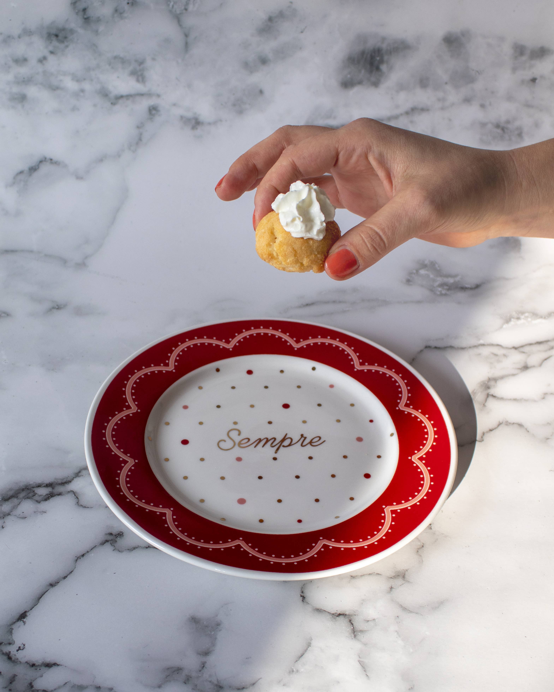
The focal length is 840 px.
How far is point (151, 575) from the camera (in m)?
0.404
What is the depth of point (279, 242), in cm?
44.0
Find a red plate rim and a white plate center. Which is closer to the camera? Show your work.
Red plate rim: at (386, 508), depth ~ 41.6 cm
White plate center: at (271, 443), depth ~ 45.9 cm
Comparison: 41.6 < 45.9
Closer to the camera: red plate rim
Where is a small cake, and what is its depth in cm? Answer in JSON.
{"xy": [298, 230], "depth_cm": 43.0}
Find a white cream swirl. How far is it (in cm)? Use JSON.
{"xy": [304, 210], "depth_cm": 43.2}
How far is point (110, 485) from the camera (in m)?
0.414
